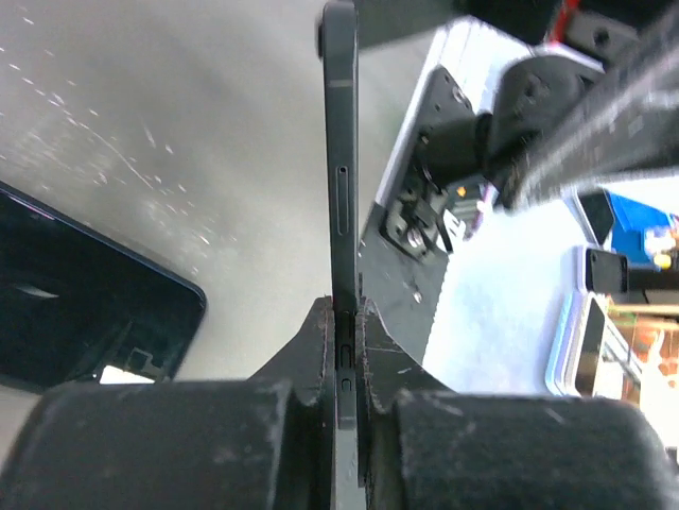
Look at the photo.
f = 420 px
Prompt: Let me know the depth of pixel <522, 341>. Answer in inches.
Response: 20.6

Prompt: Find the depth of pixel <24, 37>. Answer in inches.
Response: 7.6

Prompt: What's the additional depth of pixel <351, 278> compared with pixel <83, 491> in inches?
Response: 3.4

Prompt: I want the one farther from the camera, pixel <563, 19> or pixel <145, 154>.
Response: pixel <145, 154>

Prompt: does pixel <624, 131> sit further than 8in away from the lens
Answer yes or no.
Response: no

